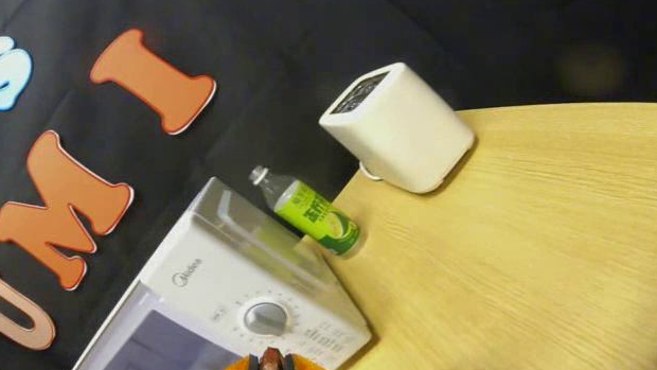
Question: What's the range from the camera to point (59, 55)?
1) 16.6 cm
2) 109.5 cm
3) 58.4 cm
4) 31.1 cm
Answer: 3) 58.4 cm

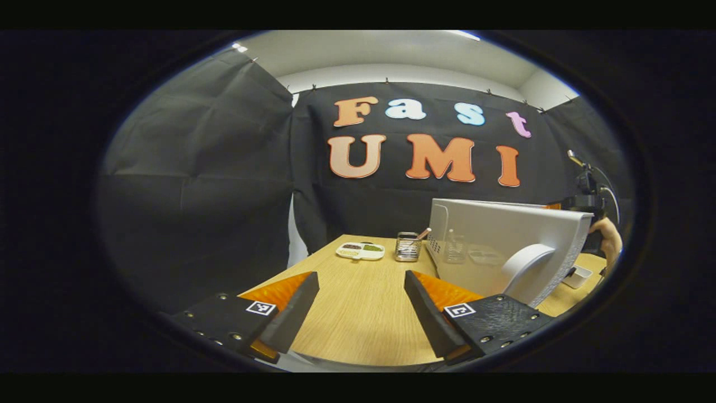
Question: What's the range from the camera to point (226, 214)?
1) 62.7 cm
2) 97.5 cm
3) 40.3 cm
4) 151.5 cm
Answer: 1) 62.7 cm

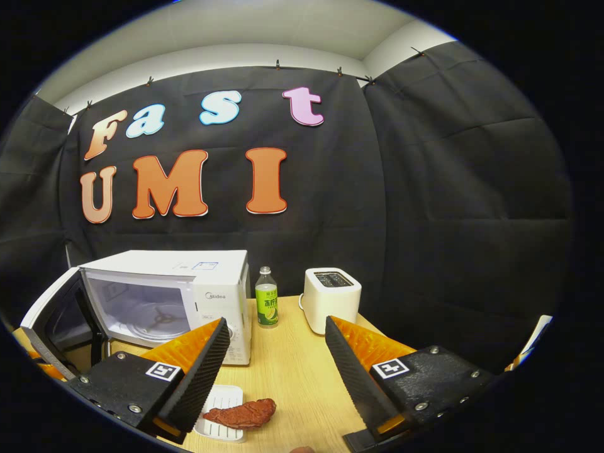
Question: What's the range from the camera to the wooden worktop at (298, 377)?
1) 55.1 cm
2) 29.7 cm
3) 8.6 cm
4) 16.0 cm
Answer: 2) 29.7 cm

